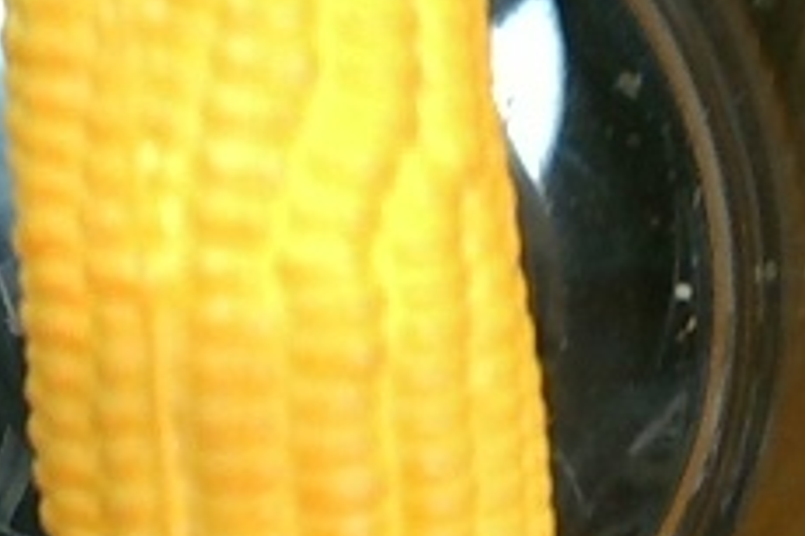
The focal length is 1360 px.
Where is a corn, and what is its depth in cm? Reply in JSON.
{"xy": [285, 425], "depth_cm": 11.8}
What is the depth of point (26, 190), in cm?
11.9
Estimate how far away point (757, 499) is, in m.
0.194
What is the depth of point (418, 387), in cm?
12.0
